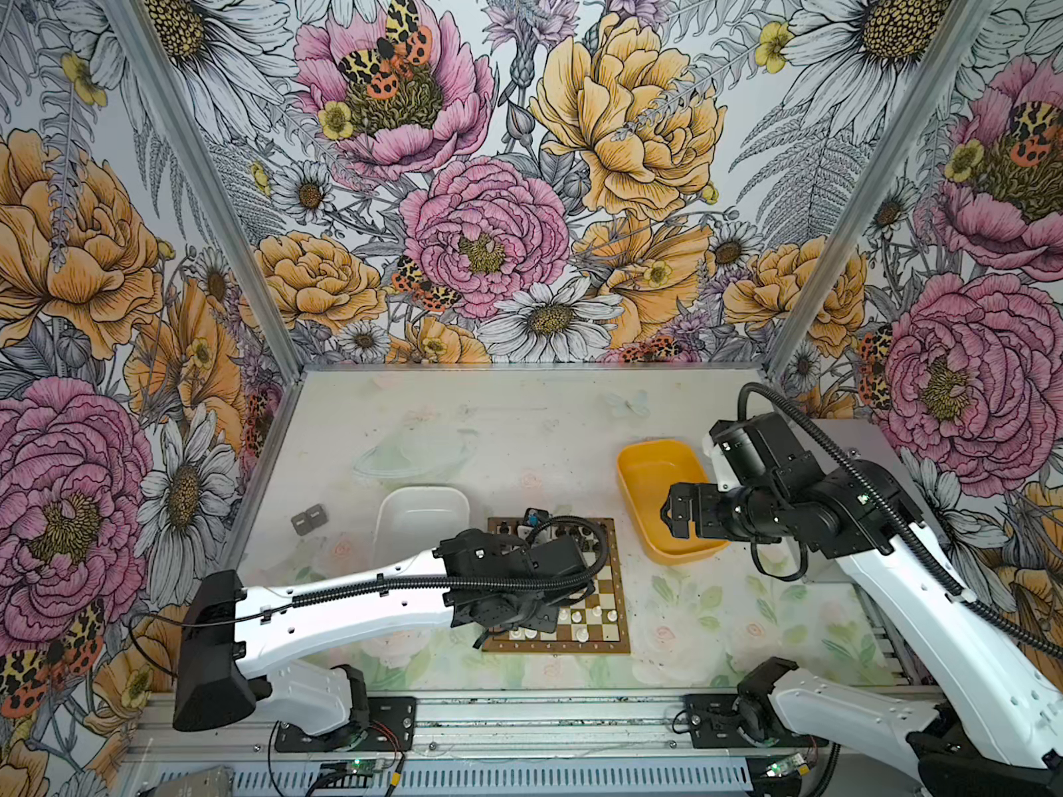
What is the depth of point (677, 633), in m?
0.842
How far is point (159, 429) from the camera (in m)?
0.811
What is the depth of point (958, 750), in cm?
43.1
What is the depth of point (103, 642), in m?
0.697
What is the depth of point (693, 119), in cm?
86.8
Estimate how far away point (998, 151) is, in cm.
71.1
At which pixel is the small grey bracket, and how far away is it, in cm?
(315, 516), 96.0 cm
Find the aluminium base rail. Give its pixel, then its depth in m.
(452, 725), 0.766 m
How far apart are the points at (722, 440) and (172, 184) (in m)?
0.948
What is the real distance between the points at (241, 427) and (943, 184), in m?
1.337
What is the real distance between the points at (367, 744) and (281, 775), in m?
0.124
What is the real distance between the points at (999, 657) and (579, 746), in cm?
54.2
